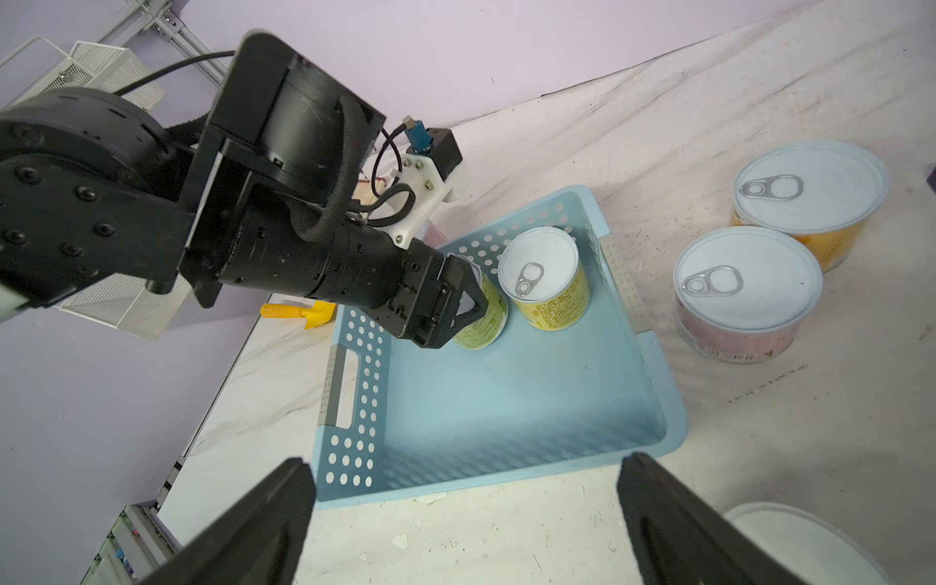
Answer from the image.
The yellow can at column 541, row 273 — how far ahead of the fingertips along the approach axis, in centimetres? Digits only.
20.7
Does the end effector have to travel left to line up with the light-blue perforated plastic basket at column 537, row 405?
no
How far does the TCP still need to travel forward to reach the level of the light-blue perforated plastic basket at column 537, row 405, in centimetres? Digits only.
16.3
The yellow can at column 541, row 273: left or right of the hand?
right
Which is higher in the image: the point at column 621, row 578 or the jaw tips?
the jaw tips
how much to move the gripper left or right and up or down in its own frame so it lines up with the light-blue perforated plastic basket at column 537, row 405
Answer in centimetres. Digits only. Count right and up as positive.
[6.8, -14.0]
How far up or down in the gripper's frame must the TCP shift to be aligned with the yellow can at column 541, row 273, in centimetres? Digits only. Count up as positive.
-3.5
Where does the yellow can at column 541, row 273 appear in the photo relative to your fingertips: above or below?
above
